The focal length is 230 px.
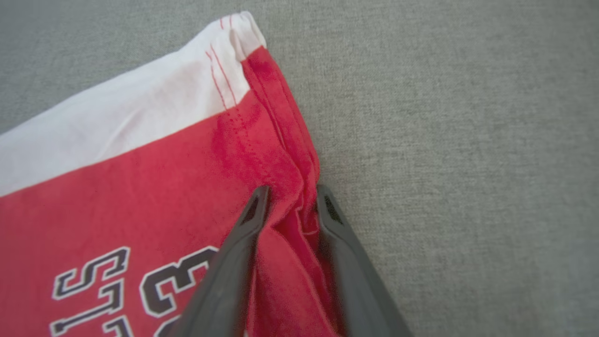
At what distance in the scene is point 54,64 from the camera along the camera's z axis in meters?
0.123
